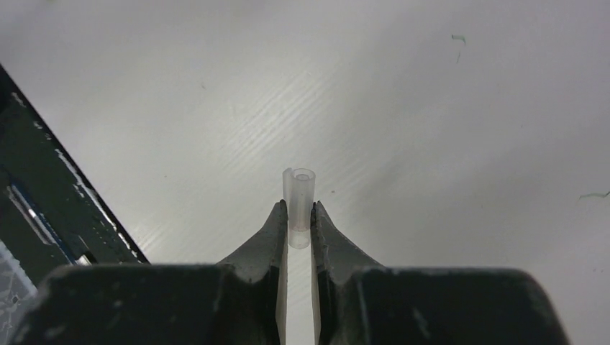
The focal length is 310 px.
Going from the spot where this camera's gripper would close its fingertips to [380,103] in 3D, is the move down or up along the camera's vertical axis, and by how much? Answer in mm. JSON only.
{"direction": "up", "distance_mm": 67}

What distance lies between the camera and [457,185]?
0.217 m

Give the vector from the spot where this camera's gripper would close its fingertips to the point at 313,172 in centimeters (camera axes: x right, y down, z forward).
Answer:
(1.0, -1.8, 8.8)

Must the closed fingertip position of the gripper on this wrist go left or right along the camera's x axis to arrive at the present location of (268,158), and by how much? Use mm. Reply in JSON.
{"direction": "left", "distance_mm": 26}

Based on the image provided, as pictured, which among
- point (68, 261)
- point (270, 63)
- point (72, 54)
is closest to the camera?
point (270, 63)

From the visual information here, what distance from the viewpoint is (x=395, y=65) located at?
0.218 m

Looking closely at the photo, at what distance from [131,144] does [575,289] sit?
355 millimetres

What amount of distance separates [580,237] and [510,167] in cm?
6.4

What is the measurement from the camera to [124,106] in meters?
0.267

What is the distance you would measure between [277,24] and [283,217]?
171 millimetres

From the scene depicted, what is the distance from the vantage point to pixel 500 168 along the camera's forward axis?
0.691ft

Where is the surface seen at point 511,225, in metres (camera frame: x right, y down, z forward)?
(0.143, 0.036, 0.213)

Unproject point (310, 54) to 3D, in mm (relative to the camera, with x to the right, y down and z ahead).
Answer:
(5, -88, 229)

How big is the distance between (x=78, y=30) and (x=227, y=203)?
20.1cm

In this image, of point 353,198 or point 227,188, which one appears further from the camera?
point 227,188

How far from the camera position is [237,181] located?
252mm

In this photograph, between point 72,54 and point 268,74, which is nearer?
point 268,74

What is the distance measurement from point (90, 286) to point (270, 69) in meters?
0.223

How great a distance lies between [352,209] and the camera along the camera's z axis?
0.235m

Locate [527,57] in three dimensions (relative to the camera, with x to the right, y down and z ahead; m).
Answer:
(0.146, -0.076, 0.200)

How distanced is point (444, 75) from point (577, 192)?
0.382 feet

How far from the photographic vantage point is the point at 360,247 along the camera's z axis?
237mm

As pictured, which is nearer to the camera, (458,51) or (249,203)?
(458,51)

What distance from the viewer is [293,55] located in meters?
0.232

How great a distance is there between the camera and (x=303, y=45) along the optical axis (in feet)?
0.754

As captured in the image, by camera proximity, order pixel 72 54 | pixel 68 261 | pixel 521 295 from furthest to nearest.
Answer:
pixel 68 261, pixel 72 54, pixel 521 295

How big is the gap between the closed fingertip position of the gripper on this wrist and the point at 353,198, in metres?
0.093
